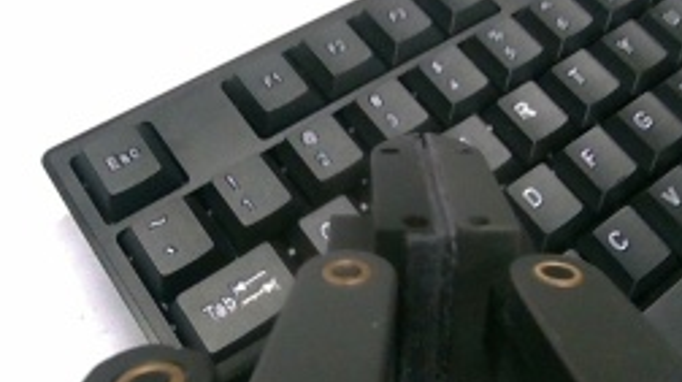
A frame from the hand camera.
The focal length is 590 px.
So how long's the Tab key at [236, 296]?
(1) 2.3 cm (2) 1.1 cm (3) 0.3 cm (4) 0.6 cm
1
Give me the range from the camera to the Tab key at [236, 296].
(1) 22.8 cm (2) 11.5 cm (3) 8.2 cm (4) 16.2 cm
2
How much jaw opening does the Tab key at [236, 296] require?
1.4 cm
